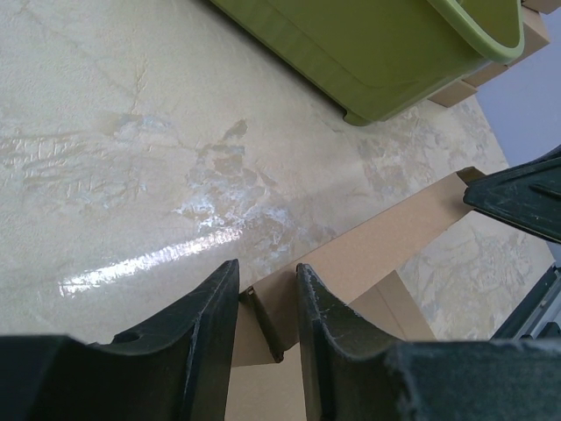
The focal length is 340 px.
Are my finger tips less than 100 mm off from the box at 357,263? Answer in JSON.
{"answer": true}
